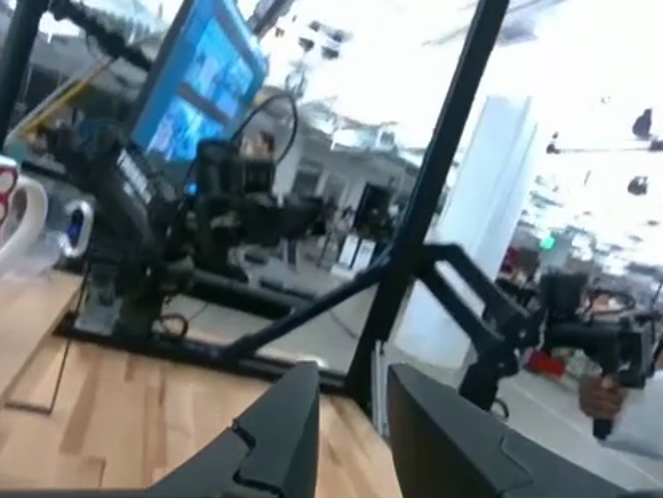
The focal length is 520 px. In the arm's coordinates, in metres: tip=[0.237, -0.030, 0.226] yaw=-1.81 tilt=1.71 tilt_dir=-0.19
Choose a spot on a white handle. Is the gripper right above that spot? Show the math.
White handle: pixel (16, 247)
Where the gripper would land: below the picture
Offset right in the picture ≈ -0.194 m
Offset up in the picture ≈ 0.238 m
Picture right, in the arm's axes = (cos(yaw), sin(yaw)) = (cos(-1.81), sin(-1.81)) = (-0.237, -0.972)
Picture up, in the arm's axes = (-sin(yaw), cos(yaw)) = (0.972, -0.237)
Move = offset right × picture right + offset up × picture up = -0.194 × (-0.237, -0.972) + 0.238 × (0.972, -0.237) = (0.277, 0.132) m
New position = tip + move = (0.237, -0.030) + (0.277, 0.132) = (0.514, 0.102) m
Length of the move = √(0.277² + 0.132²) = 0.307 m
Lined up (within 0.02 m)? 0.307 ≥ 0.02, so no
